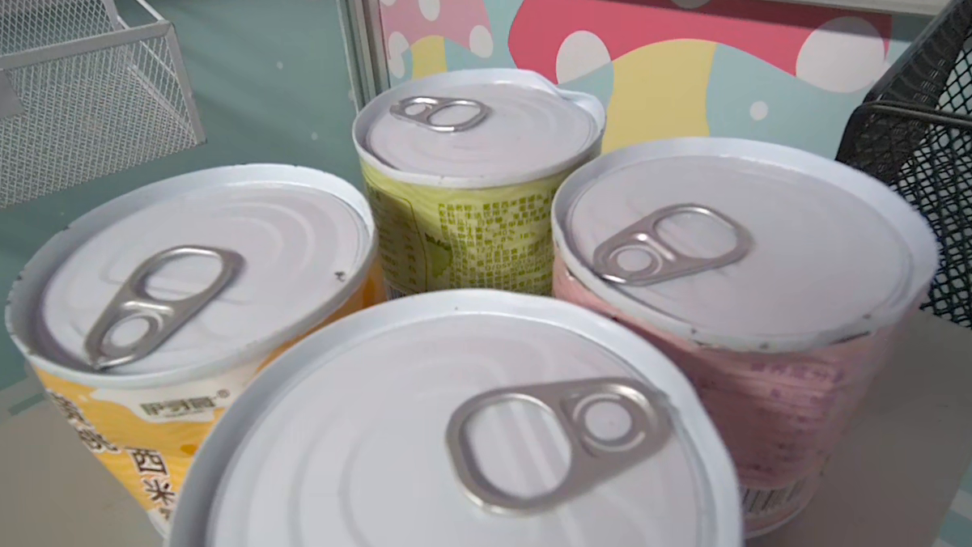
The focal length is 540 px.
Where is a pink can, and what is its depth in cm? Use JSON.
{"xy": [762, 257], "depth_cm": 10.8}
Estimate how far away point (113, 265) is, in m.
0.121
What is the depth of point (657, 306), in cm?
10.3
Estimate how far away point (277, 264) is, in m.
0.118
